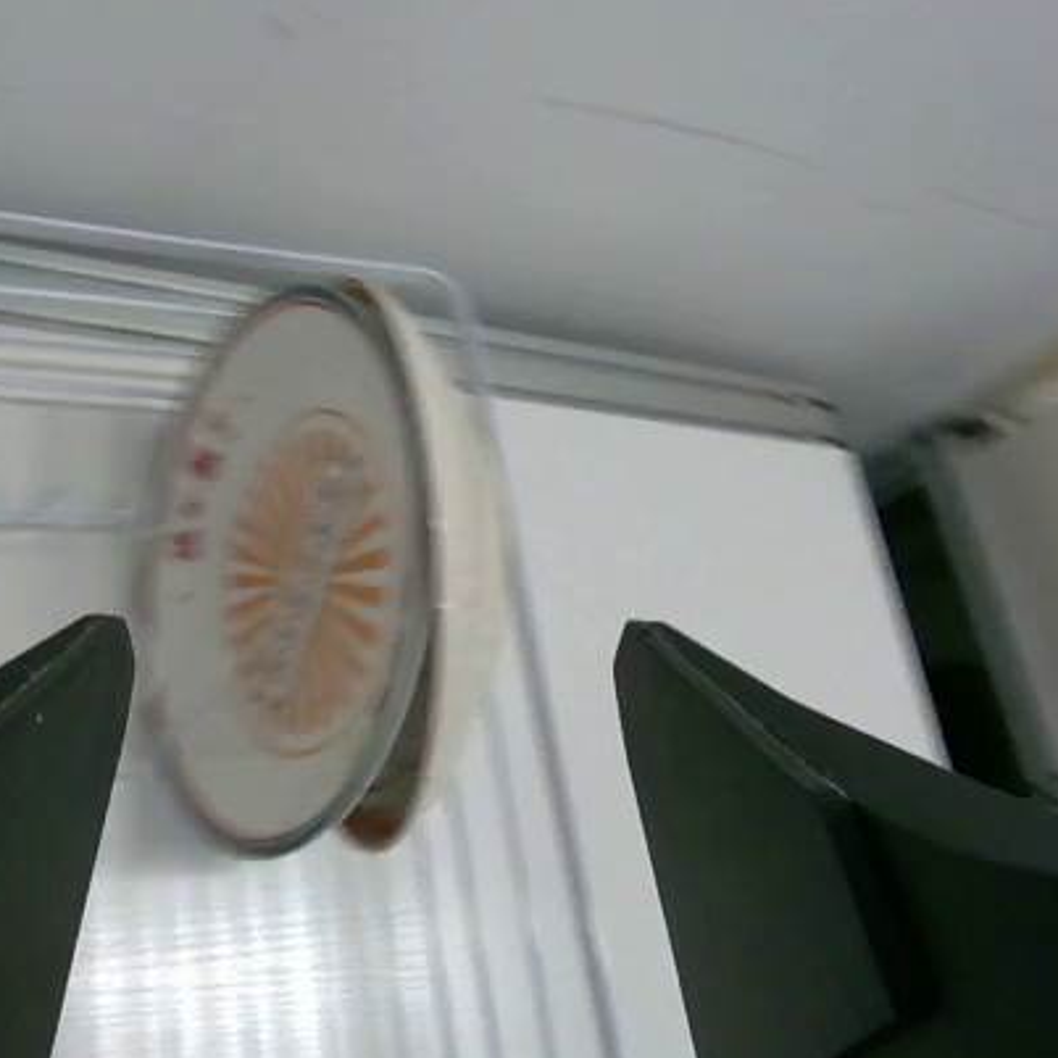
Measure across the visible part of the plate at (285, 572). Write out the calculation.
True size ≈ 19.7 cm
Edges: (282, 293), (282, 851)
Size in pixels = 851 - 293 = 558 px
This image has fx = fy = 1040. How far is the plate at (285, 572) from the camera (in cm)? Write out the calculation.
Depth = focal length × true size / size in pixels = 1040 × 19.7 / 558 = 36.7 cm
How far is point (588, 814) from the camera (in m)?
0.508
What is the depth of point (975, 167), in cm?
57.7
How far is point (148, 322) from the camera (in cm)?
52.3
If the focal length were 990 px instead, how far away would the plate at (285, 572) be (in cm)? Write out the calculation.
Depth = focal length × true size / size in pixels = 990 × 19.7 / 558 = 35.0 cm
